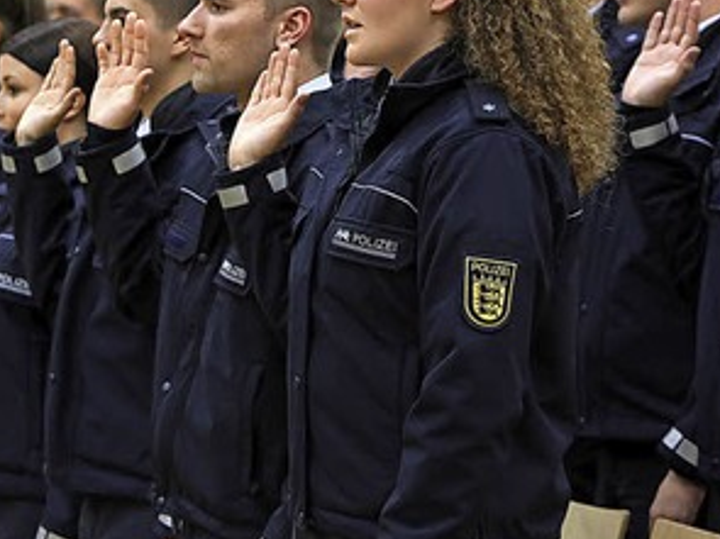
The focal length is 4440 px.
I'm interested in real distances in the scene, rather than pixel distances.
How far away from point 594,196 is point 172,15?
0.80m

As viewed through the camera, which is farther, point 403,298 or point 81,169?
point 81,169

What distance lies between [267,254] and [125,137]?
99cm

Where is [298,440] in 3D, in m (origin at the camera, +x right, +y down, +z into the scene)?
(-0.08, 0.22, 5.75)

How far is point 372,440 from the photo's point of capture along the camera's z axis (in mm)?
5626

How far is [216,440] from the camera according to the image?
21.3ft

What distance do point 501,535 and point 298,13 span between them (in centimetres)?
176

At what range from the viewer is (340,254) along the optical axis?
18.4 ft

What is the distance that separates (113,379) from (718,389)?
43.9 inches

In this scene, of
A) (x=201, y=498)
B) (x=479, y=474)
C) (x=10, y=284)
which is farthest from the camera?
(x=10, y=284)

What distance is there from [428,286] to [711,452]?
178 centimetres

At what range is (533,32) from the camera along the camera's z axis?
564cm

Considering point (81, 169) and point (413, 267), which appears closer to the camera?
point (413, 267)

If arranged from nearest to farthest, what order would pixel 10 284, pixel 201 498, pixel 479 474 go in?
pixel 479 474 → pixel 201 498 → pixel 10 284

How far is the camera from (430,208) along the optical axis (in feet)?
18.0

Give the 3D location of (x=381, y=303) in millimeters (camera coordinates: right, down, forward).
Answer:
(28, 43, 5579)

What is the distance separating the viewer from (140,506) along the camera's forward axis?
751cm

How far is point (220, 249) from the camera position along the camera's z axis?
267 inches

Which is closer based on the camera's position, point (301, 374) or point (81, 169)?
point (301, 374)

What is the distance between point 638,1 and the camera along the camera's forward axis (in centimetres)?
794

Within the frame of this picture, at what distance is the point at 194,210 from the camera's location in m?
6.97

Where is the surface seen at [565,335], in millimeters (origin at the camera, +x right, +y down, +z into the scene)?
(259, 83, 5617)

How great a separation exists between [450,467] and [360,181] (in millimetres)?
505
